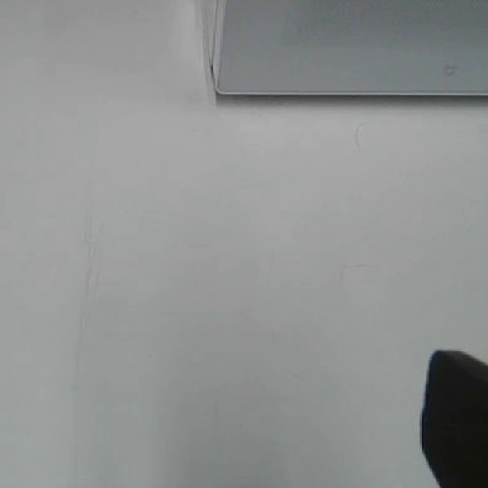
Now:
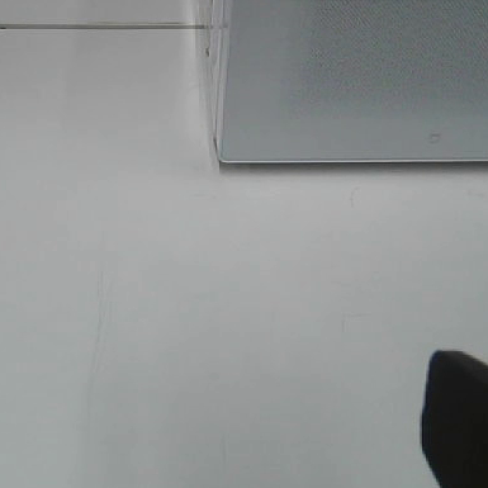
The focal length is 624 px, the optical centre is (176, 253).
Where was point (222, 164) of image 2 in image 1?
[219, 95]
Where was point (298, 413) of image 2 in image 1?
[295, 371]
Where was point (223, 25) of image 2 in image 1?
out of view
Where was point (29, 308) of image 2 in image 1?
[14, 257]
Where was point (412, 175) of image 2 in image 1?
[422, 109]
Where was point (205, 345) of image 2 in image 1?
[200, 298]
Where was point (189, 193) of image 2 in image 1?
[183, 128]
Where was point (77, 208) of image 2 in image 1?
[63, 145]
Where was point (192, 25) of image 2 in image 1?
out of view
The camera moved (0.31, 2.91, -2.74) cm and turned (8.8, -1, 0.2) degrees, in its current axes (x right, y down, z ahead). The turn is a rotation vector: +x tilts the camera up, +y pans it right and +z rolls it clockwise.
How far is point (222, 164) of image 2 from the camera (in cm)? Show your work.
Same point in image 1: (219, 95)
Lens distortion: small
Corrected for the turn = (219, 95) rotated by (-8.8, 1, -0.2) degrees = (228, 194)
Shift in y = 194 − 164 = 30 px
Pixels from centre = 194 − 253 = -59 px
Depth = (focal length × move down − pixels from centre × move ahead) ÷ shift = (624 × 2.91 − (-59) × (-2.74)) ÷ 30 = (1815.84 − 161.66) ÷ 30 = 1654.18 ÷ 30 = 55.1 cm
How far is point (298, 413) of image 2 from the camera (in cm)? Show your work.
Same point in image 1: (295, 371)
Lens distortion: small
Corrected for the turn = (295, 371) rotated by (-8.8, 1, -0.2) degrees = (312, 474)
Shift in y = 474 − 413 = 61 px
Pixels from centre = 474 − 253 = 221 px
Depth = (focal length × move down − pixels from centre × move ahead) ÷ shift = (624 × 2.91 − 221 × (-2.74)) ÷ 61 = (1815.84 − (-605.54)) ÷ 61 = 2421.38 ÷ 61 = 39.7 cm
